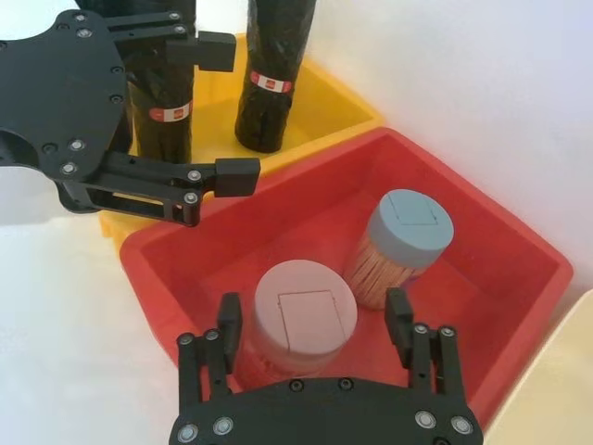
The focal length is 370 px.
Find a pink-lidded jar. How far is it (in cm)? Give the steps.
Pixel: (304, 306)
Opposite edges: (252, 318), (345, 342)
Size in pixels = sqrt((345 - 252)^2 + (342 - 318)^2) = 96 px
Real size ≈ 4.2 cm
Distance from the camera = focal length * real size / size in pixels = 370 * 4.2 / 96 = 16.2 cm
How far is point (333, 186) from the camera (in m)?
0.296
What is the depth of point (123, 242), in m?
0.181
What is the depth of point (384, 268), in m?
0.229
